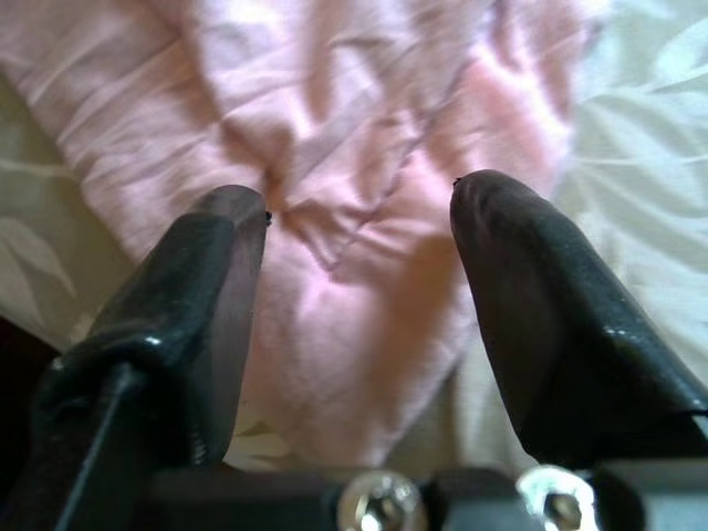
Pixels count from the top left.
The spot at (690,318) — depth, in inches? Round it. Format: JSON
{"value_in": 4}
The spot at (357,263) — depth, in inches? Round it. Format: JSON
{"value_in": 4}
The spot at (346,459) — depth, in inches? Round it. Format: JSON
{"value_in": 4}
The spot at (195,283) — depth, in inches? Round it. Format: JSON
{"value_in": 2}
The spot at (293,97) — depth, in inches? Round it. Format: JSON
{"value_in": 4}
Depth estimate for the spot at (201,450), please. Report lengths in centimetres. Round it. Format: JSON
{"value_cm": 6}
